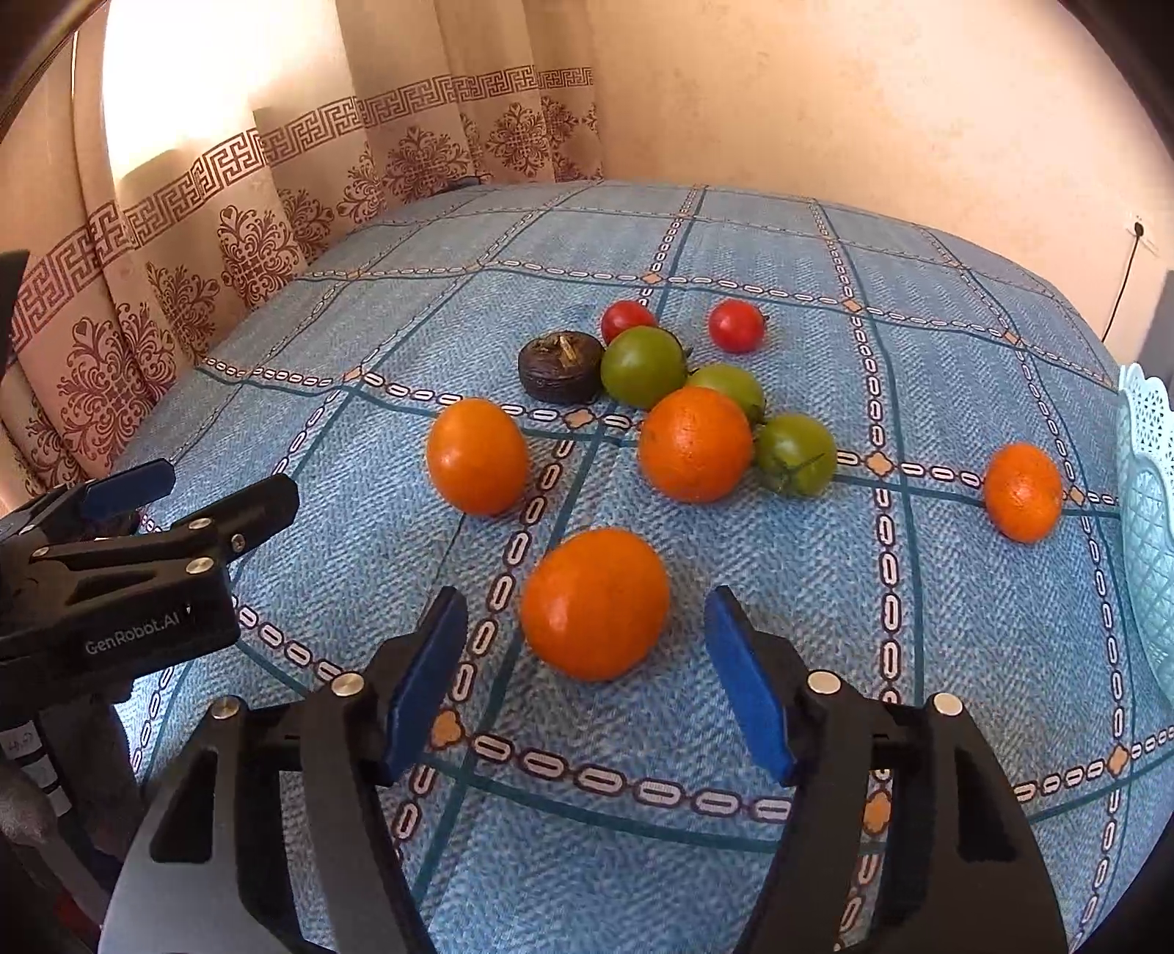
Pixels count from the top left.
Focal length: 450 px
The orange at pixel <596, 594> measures 0.04 m across.
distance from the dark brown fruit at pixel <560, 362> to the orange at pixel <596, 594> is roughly 0.11 m
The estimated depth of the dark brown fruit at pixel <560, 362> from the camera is 0.18 m.
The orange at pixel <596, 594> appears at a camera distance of 0.11 m.
